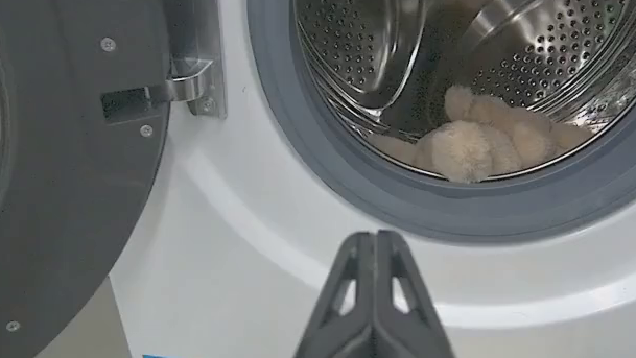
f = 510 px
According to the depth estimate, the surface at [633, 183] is 15 inches from the camera.
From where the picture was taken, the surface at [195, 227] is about 18 inches away.
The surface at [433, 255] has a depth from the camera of 18 inches.
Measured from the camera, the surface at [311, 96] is 17 inches away.
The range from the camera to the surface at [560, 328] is 17 inches.
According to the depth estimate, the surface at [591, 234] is 16 inches from the camera.
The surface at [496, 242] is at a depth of 17 inches.
